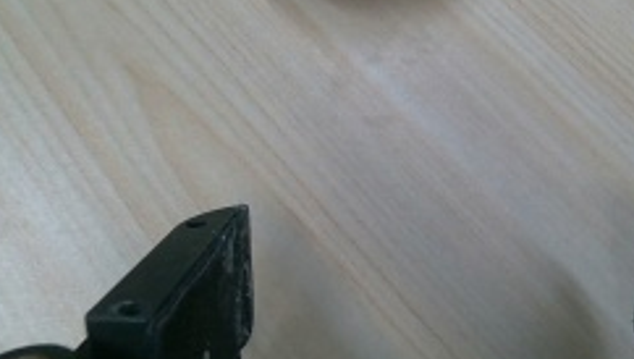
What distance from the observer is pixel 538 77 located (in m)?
0.127

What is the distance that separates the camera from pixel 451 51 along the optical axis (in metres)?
0.131

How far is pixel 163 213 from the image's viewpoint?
12.4 cm

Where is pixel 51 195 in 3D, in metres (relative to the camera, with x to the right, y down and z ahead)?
(-0.056, 0.004, 0.128)

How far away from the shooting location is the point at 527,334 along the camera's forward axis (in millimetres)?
110

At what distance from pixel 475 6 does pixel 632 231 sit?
6.4 cm

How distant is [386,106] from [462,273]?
41 millimetres

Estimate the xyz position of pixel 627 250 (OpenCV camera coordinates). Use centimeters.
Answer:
(6.6, 1.5, 11.3)

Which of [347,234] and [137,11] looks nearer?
[347,234]

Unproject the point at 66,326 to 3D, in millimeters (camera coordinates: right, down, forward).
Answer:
(-49, 29, 119)

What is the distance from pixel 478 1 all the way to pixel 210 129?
2.76 inches

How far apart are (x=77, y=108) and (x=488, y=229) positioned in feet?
0.310

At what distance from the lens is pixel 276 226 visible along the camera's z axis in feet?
0.399

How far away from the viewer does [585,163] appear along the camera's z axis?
0.120 meters

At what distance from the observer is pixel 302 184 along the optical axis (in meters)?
0.124

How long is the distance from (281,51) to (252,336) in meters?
0.064

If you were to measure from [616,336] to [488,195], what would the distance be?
39mm

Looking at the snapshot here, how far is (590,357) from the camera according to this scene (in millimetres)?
107

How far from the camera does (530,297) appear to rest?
112 millimetres

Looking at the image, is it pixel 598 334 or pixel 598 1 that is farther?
pixel 598 1
